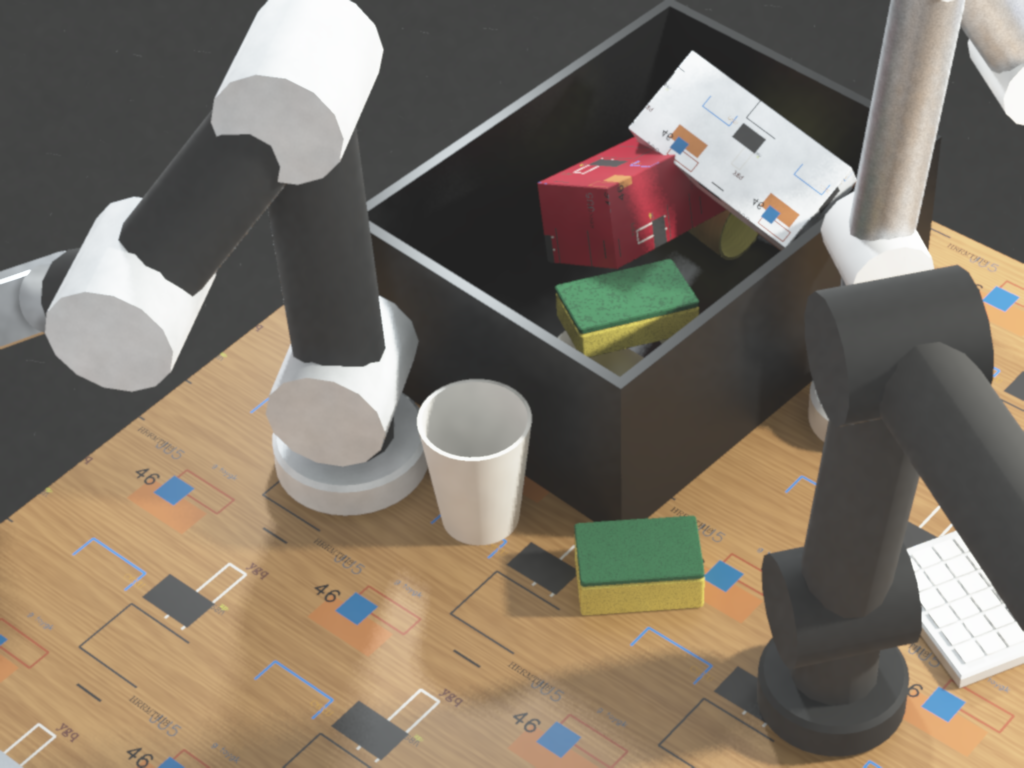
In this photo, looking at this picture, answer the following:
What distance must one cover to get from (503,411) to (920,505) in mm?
346

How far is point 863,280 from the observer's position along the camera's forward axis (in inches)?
73.42

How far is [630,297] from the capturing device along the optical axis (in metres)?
1.941

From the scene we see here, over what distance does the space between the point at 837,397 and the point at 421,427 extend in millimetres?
486

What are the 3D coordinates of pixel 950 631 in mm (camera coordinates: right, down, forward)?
(332, 188, 1844)

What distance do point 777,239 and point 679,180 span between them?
0.342 feet

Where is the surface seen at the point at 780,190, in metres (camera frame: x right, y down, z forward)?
(0.219, -0.158, 1.988)

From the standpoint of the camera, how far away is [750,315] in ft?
6.310

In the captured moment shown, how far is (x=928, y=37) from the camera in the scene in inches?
68.09

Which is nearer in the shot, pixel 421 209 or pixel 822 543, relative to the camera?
pixel 822 543

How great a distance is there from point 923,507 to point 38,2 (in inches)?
99.24

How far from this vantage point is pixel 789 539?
6.359ft

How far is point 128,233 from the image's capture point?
5.744 ft

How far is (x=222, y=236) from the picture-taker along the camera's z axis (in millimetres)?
1744

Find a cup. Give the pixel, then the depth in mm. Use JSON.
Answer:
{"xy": [476, 431], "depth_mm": 1948}

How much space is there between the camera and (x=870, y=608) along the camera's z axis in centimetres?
169.6

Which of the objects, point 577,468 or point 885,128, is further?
point 577,468

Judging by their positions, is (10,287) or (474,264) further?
(474,264)
